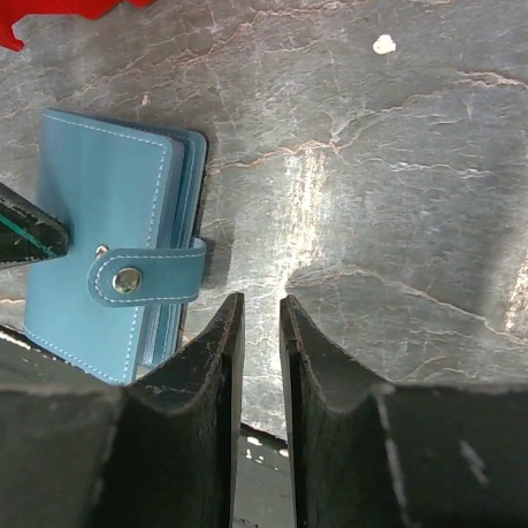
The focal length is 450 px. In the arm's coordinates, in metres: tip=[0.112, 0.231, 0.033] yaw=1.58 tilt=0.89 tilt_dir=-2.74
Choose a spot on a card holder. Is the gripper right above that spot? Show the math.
Card holder: pixel (122, 182)
Spot straight below the gripper: (288, 294)
Gap right in the image ~ -0.060 m
Gap up in the image ~ 0.044 m
Image right, in the arm's axes = (cos(yaw), sin(yaw)) = (cos(1.58), sin(1.58)) = (-0.009, 1.000)
Image up, in the arm's axes = (-sin(yaw), cos(yaw)) = (-1.000, -0.009)
Move = gap right * image right + gap up * image up = -0.060 * (-0.009, 1.000) + 0.044 * (-1.000, -0.009) = (-0.043, -0.060) m
Target = tip + move = (0.112, 0.231) + (-0.043, -0.060) = (0.069, 0.171) m
Length of the move = sqrt((-0.043)**2 + (-0.060)**2) = 0.074 m
Lined up (within 0.02 m)? 0.074 >= 0.02, so no
